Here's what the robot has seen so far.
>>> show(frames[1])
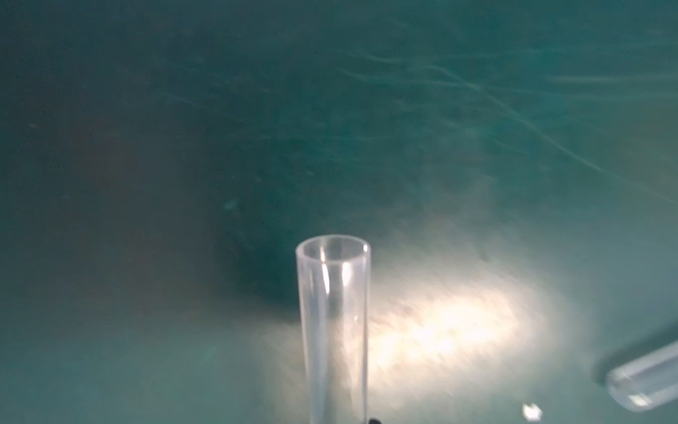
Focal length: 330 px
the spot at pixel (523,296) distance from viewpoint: 12.7 centimeters
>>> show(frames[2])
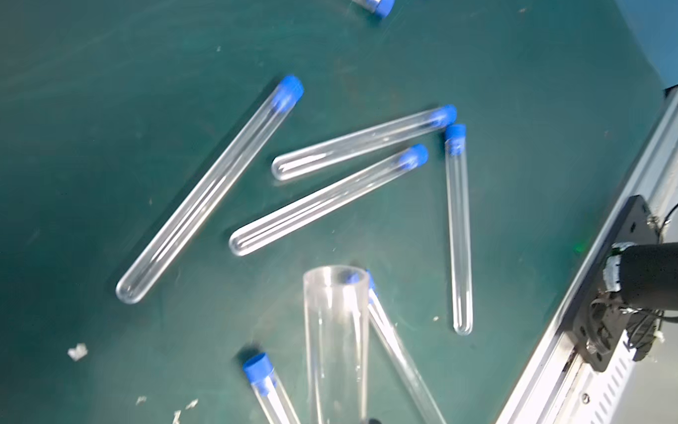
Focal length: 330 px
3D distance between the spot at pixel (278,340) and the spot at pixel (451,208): 16.8 centimeters
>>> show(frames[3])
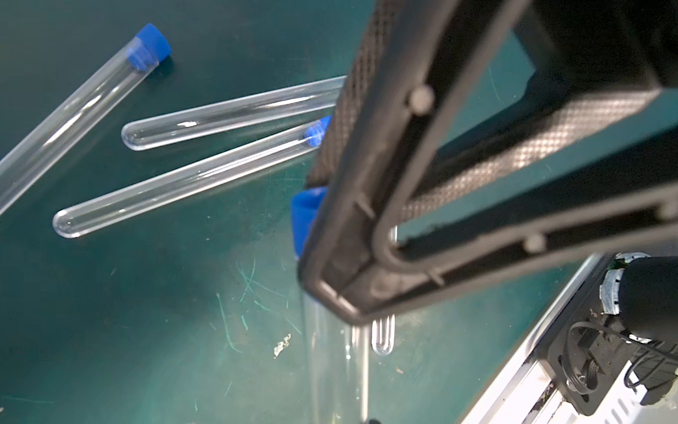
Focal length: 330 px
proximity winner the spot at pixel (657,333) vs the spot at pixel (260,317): The spot at pixel (260,317)
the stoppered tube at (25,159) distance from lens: 16.5 centimeters
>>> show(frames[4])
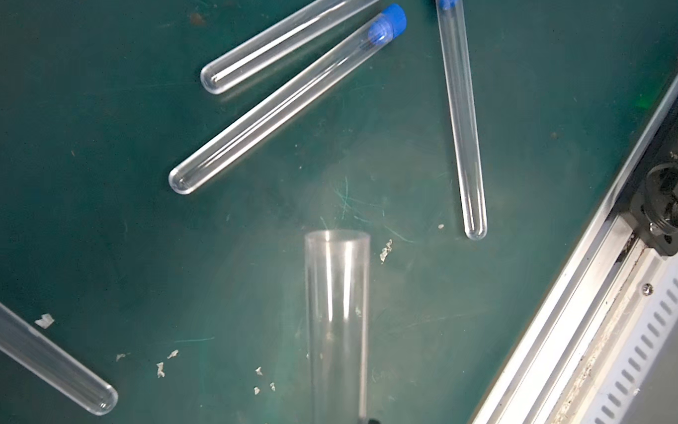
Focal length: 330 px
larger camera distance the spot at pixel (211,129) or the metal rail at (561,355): The metal rail at (561,355)
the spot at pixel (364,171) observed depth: 21.0 centimeters
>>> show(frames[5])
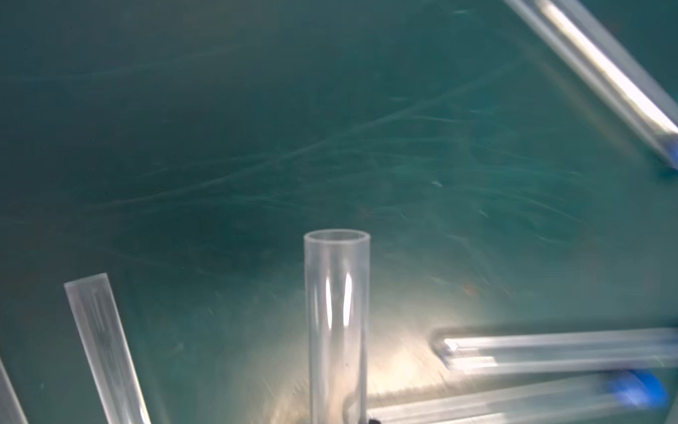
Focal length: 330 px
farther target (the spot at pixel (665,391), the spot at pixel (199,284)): The spot at pixel (665,391)
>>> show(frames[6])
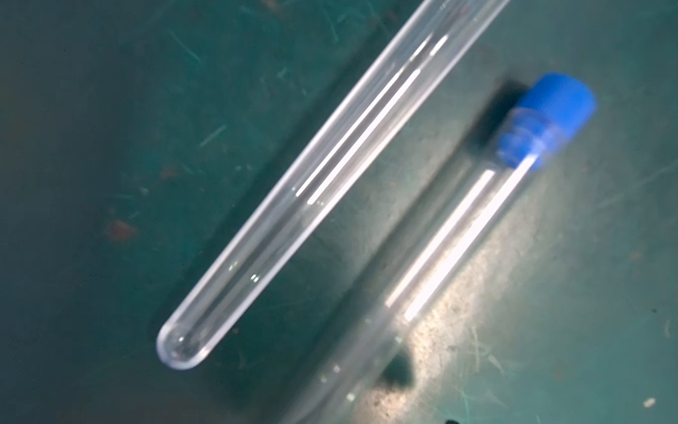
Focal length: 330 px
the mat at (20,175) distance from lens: 8.5 centimeters
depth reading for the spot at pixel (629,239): 10.7 centimeters
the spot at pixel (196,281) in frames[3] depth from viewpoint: 18.5 centimeters
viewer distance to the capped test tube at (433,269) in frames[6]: 10.1 centimeters
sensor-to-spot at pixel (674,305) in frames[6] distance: 11.4 centimeters
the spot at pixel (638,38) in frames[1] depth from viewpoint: 11.0 centimeters
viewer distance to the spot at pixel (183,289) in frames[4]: 18.3 centimeters
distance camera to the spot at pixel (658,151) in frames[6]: 10.3 centimeters
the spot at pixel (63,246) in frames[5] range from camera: 14.5 centimeters
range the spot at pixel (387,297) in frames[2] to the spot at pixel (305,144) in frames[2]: 11.8 centimeters
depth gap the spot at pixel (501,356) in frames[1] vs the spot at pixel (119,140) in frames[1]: 3.0 centimeters
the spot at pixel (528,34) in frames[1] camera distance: 10.7 centimeters
